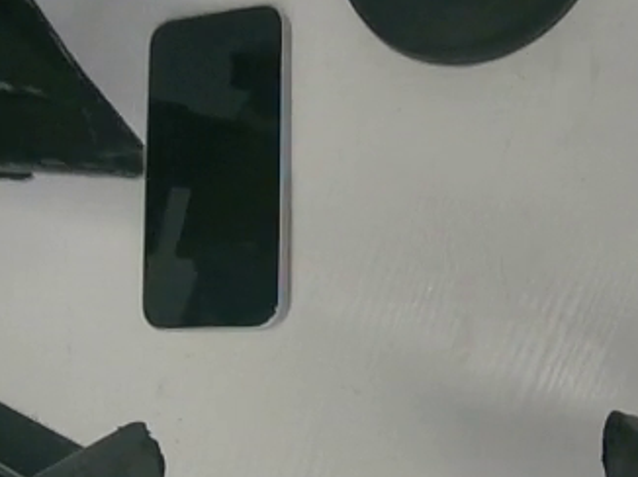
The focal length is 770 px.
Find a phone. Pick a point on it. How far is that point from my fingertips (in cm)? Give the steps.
Where the fingertips would meet: at (380, 434), depth ≈ 14.9 cm
Phone: at (218, 110), depth ≈ 34.8 cm
Forward = object depth - fingertip depth = 34.8 - 14.9 = 19.9 cm
Right of the fingertips ≈ -7.6 cm
Down from the fingertips ≈ -12.5 cm
Total distance = √(forward² + right² + down²) = √(19.9² + (-7.6)² + (-12.5)²) = 24.7 cm
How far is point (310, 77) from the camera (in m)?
0.338
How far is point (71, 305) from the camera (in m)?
0.376
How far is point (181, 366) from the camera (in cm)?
35.5
